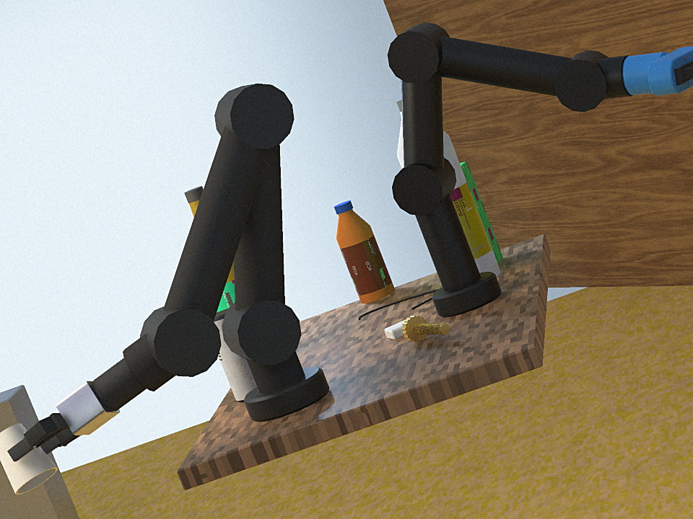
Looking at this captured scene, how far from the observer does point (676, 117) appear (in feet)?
22.795

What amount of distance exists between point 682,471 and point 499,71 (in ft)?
7.847

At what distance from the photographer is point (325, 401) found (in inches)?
115.47

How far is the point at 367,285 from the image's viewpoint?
3.568 m

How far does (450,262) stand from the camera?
3.177 m

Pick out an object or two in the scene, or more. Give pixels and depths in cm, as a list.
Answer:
- cup [27,465]: 286.0 cm

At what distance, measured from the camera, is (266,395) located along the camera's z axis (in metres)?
2.944

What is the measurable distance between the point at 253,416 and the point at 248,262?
21.6 cm

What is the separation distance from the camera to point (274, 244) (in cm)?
294.8

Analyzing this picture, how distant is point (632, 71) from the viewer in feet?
10.072

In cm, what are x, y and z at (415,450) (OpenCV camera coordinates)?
(21.0, 58.3, 649.8)

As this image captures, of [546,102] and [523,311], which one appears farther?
[546,102]

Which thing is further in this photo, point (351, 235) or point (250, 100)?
point (351, 235)

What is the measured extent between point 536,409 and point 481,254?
3.139 meters

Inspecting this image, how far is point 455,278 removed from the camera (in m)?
3.181

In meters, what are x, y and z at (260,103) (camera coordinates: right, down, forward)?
(-0.117, -0.213, 2.916)

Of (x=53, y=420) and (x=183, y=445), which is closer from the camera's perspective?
(x=53, y=420)

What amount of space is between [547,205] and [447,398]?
5.175 m
